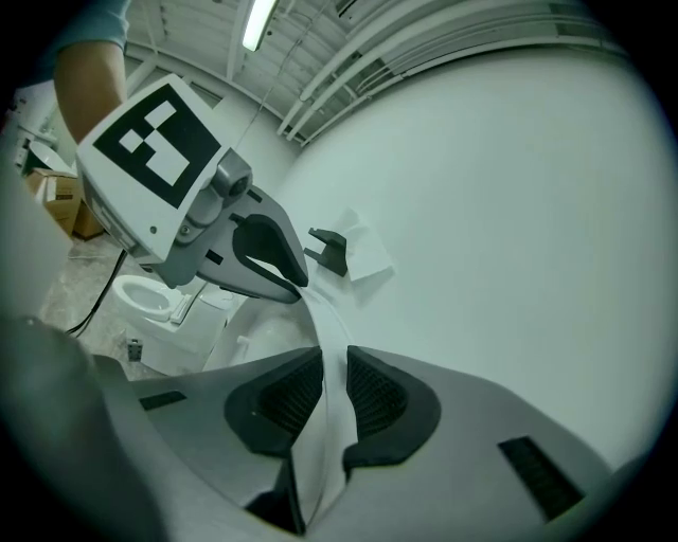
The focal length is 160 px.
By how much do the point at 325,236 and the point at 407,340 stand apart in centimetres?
32.4

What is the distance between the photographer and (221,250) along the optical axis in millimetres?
101

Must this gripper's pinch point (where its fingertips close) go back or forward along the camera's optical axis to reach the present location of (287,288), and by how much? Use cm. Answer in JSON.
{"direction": "forward", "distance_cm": 4.6}

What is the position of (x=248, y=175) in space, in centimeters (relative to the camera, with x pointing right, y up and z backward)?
(-6.1, 6.6, -9.3)

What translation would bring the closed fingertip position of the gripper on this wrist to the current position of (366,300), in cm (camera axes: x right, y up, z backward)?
(7.6, -1.8, -27.1)

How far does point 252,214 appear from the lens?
0.425 ft

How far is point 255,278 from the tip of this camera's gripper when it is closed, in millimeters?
78

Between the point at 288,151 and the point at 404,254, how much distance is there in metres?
2.60

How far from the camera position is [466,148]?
0.30 m

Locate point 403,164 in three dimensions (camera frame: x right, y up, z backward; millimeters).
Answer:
(219, 353, -454)

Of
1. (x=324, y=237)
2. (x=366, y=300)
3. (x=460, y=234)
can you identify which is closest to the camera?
(x=460, y=234)

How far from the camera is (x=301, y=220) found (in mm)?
872

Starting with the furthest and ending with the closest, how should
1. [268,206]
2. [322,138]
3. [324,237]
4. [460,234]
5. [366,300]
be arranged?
[322,138], [324,237], [366,300], [460,234], [268,206]

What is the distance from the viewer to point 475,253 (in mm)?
239

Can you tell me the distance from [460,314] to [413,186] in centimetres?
35.2

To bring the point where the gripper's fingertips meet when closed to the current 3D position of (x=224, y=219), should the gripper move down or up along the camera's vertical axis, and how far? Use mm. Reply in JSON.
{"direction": "up", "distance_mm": 91}

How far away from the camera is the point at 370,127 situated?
761 millimetres

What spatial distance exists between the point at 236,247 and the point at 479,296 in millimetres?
337

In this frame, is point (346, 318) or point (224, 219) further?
point (346, 318)

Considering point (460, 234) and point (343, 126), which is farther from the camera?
point (343, 126)

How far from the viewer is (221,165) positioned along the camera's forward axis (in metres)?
0.08

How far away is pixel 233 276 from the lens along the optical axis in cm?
10.7

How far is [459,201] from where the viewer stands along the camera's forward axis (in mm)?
288

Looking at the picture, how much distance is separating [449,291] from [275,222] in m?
0.30

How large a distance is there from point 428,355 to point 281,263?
0.908ft

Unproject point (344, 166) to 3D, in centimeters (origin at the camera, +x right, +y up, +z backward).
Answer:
(4.1, 55.0, -76.0)
